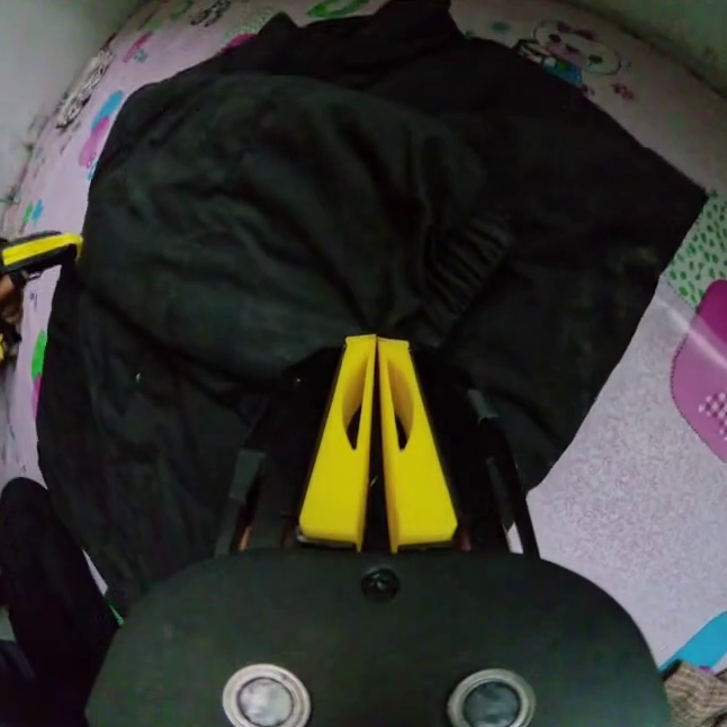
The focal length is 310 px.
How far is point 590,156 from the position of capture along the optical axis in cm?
11.5

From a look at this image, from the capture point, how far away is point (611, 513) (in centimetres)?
17.0

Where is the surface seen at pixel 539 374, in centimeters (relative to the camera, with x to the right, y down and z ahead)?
(8.8, 0.7, 14.4)

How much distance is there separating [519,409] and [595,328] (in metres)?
0.06

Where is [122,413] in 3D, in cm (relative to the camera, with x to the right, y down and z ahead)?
(-24.9, 5.6, 27.3)

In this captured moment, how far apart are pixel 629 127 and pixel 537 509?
1.059 feet

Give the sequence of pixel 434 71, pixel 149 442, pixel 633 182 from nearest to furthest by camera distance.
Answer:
pixel 633 182, pixel 434 71, pixel 149 442

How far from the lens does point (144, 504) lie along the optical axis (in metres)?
0.26

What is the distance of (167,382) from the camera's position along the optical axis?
0.26 m

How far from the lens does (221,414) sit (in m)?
0.22

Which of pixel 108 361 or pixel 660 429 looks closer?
pixel 660 429

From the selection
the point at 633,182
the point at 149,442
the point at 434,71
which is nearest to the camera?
the point at 633,182

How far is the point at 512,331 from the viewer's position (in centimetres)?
14.5

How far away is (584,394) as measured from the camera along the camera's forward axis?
0.14 m

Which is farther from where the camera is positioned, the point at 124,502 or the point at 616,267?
the point at 124,502

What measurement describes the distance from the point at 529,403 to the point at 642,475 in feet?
0.43

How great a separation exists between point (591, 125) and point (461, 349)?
15.1 cm

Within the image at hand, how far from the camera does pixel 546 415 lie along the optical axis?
0.15 metres

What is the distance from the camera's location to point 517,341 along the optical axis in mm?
145

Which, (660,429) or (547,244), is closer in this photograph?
(547,244)

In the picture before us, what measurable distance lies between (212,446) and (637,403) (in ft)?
1.02

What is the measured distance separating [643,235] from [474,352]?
0.12 m

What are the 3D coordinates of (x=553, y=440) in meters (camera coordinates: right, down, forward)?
(0.100, 0.043, 0.148)
